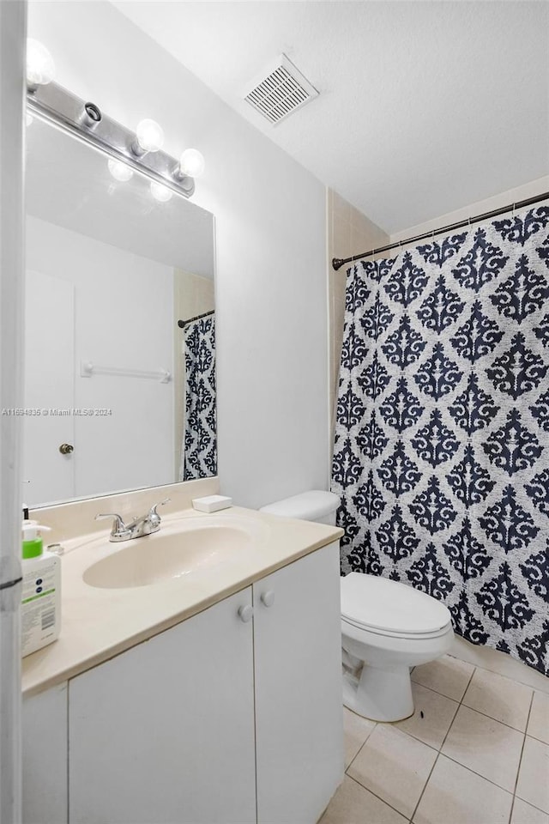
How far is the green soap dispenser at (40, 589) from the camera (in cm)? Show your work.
Edges: (37, 522), (37, 652)
Actual size ~ 18.9 cm
Apparent size = 652 - 522 = 130 px
Focal length ~ 380 px
Distance = focal length * actual size / apparent size = 380 * 18.9 / 130 = 55.2 cm
